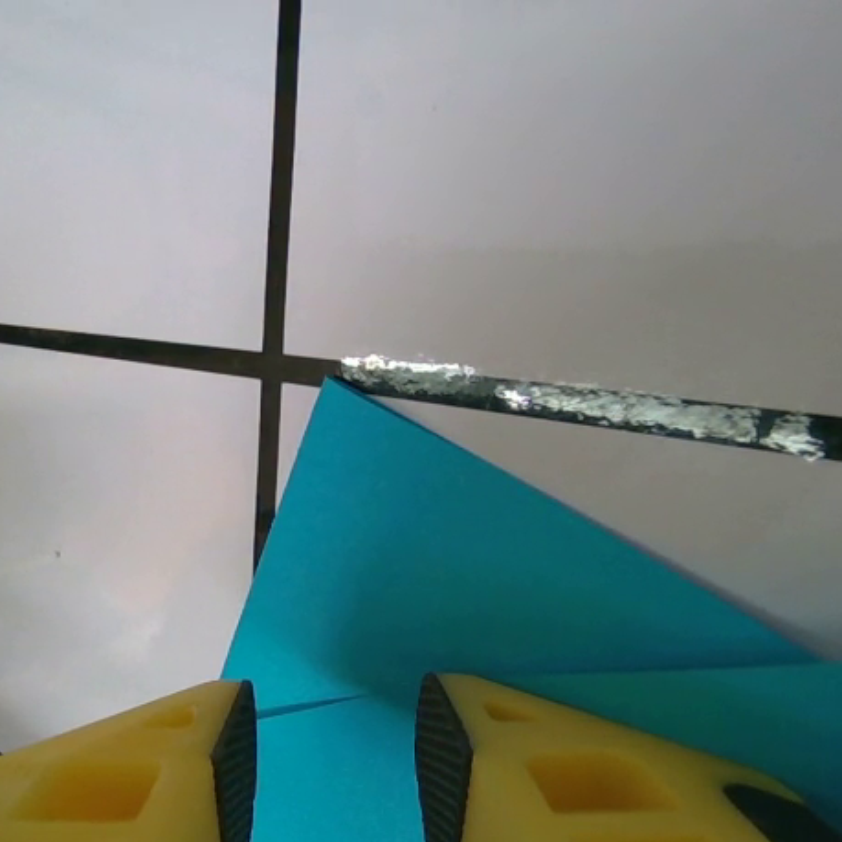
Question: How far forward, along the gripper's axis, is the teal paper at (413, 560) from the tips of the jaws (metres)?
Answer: 0.007

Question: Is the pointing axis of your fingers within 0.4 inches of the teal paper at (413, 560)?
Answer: no

